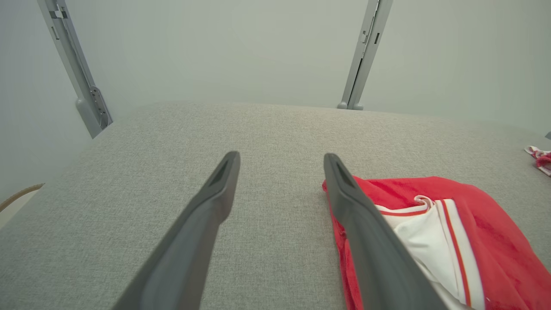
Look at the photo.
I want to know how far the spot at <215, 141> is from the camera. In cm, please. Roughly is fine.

The spot at <215, 141> sits about 35 centimeters away.

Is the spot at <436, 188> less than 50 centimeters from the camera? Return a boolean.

true

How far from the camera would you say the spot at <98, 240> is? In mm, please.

Roughly 208 millimeters from the viewpoint.

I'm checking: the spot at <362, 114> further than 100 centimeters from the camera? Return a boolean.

false

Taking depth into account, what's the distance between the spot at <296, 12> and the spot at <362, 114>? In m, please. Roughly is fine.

It comes to 0.42 meters.

